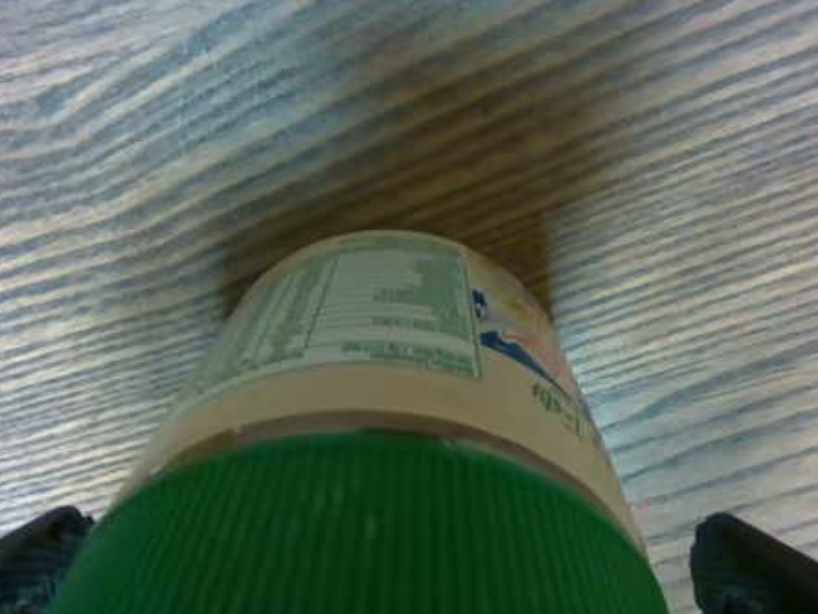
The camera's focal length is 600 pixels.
Which wording, farther from or closer to, turns 'the nutrition label at <366, 304> is ___ the lens than the green-lidded jar at <370, 508>' into an incorrect statement?
=> Closer to.
If the lens is focused on the green-lidded jar at <370, 508>, should I tell the photographer to turn the focus farther or nearer to sharpen the nutrition label at <366, 304>?
=> Farther.
